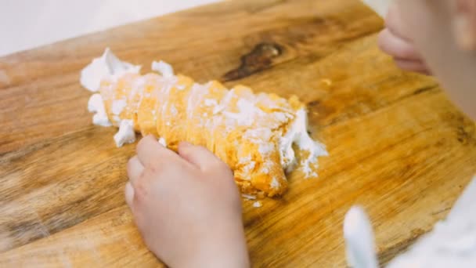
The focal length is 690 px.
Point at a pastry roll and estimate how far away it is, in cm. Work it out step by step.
Pixel: (206, 120)
Edge pixels: (81, 77), (316, 157)
Size in pixels = √((316 - 81)² + (157 - 77)²) = 248 px
True size ≈ 12.5 cm
Distance = focal length · true size / size in pixels = 690 · 12.5 / 248 = 34.8 cm
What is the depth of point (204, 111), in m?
0.342
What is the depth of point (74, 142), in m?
0.352
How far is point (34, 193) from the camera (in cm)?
33.3
